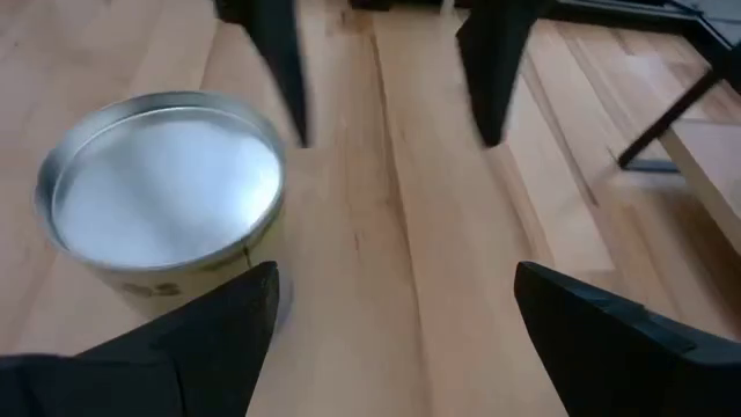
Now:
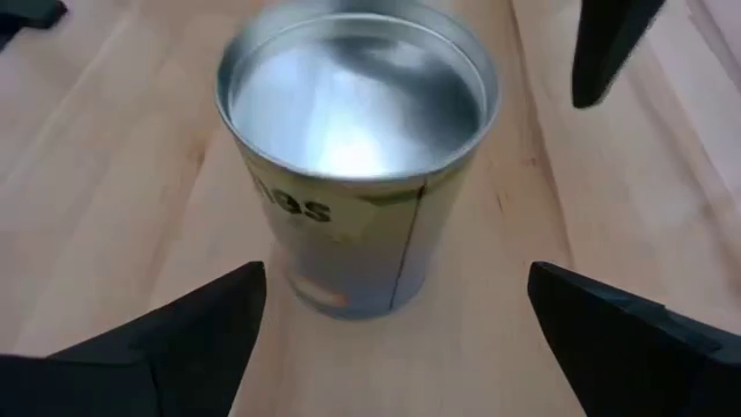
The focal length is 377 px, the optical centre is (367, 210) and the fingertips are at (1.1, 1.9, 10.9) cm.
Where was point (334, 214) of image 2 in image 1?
[181, 287]
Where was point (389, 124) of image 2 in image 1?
[205, 203]
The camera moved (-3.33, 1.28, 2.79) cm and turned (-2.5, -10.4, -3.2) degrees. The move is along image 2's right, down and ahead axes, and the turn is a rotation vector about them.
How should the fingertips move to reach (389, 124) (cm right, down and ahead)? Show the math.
Same point in image 1: (205, 203)
Lens distortion: small
Without the rotation = (205, 203) rotated by (2.5, 10.4, 3.2) degrees = (282, 181)
Disparity in x = 282 - 389 = -107 px
Pixels from centre = 282 - 367 = -85 px
Depth = (focal length * move right - pixels from centre * move ahead) / disparity = (377 * (-3.33) - (-85) * 2.79) / (-107) = (-1255.41 - (-237.15)) / (-107) = -1018.26 / (-107) = 9.5 cm
Right of the camera = (x - centre x) * depth / focal length = (389 - 367) * 9.5 / 377 = 0.6 cm
Down from the camera = (y - centre y) * depth / focal length = (124 - 210) * 9.5 / 377 = -2.2 cm
From the fingertips = (right, down, depth) - fingertips = (0.6, -2.2, 9.5) - (1.1, 1.9, 10.9) = (-0.5, -4.1, -1.4) cm
Between the fingers? no
